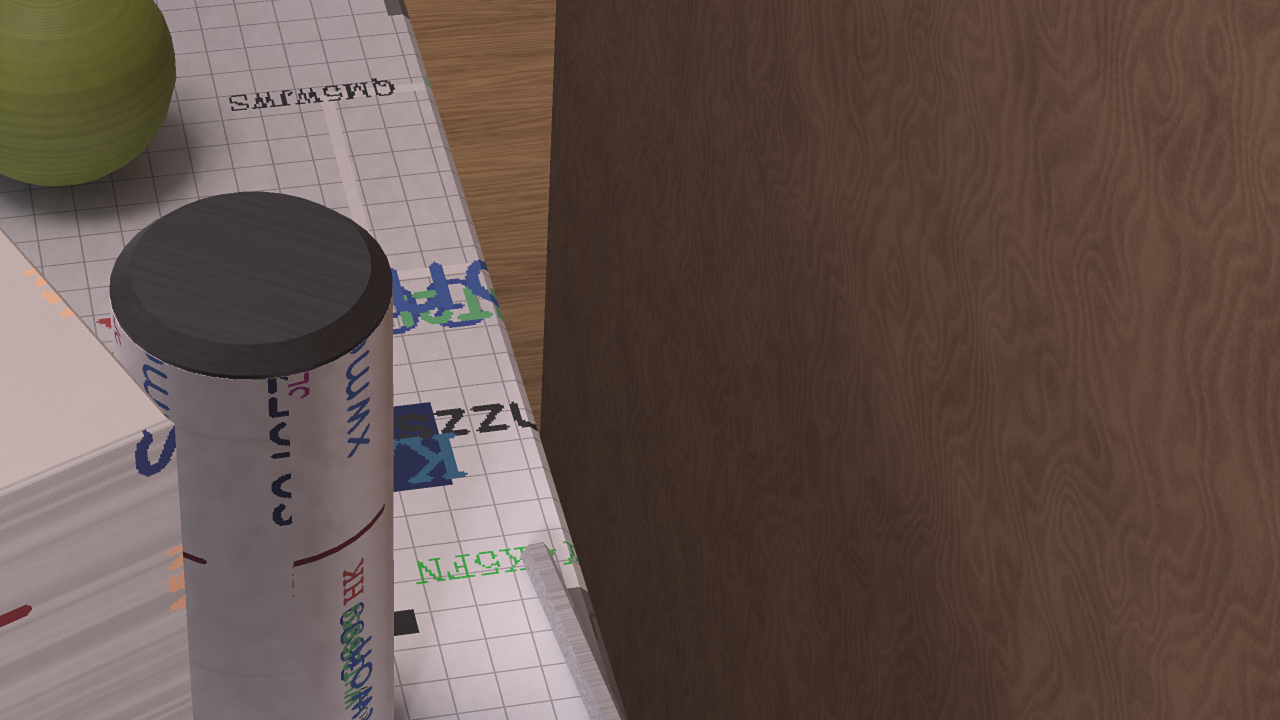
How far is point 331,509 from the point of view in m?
0.62

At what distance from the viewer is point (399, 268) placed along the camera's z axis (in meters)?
0.82

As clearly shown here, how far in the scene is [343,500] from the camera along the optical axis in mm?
625

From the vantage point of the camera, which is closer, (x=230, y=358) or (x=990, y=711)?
(x=230, y=358)

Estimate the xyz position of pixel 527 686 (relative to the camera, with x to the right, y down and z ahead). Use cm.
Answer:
(-2.5, 7.2, 71.7)

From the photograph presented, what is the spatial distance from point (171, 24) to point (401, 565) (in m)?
0.22

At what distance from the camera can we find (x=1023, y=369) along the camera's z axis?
893 millimetres

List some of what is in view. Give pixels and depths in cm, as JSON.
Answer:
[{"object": "can", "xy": [273, 447], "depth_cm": 60.7}]

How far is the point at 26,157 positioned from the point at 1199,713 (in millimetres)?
320

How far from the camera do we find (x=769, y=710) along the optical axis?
1.24m

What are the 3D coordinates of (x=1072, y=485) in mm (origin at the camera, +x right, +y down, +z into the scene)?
(115, 33, 864)

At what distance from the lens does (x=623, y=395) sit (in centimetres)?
143.6

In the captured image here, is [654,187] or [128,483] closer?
[128,483]

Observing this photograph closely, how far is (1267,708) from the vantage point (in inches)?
29.52

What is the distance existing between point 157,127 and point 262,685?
22.5cm

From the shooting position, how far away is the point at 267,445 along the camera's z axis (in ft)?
1.99

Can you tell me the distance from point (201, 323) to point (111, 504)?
4.95 inches

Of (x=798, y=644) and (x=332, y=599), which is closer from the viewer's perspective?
(x=332, y=599)
